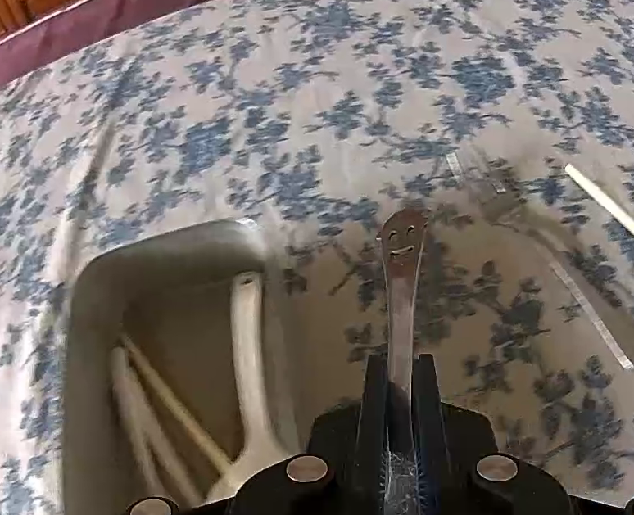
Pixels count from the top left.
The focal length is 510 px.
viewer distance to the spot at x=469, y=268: 27.8cm.
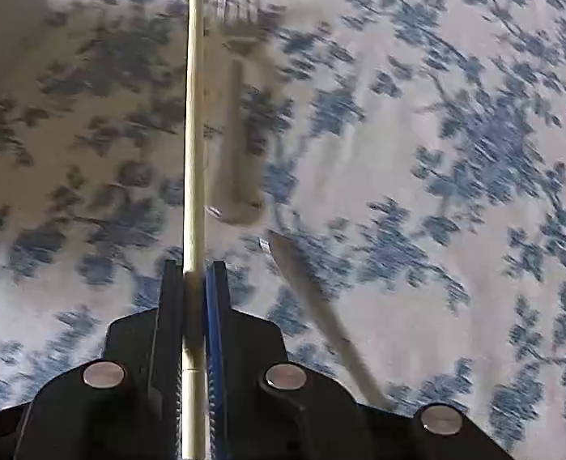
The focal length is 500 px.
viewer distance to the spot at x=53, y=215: 22.6cm.
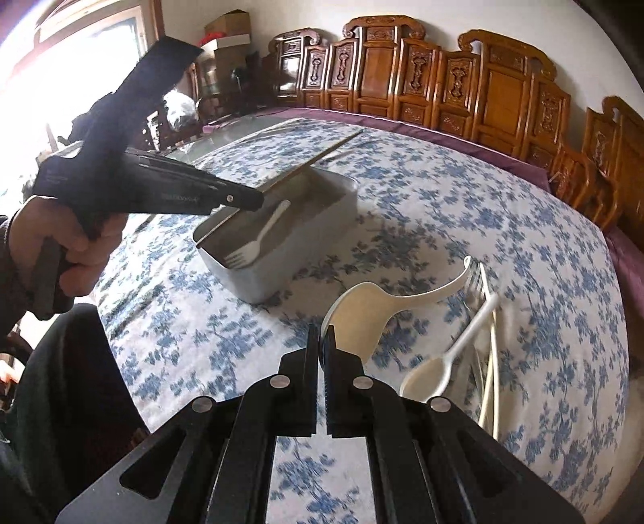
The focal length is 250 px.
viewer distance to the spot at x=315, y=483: 14.0cm.
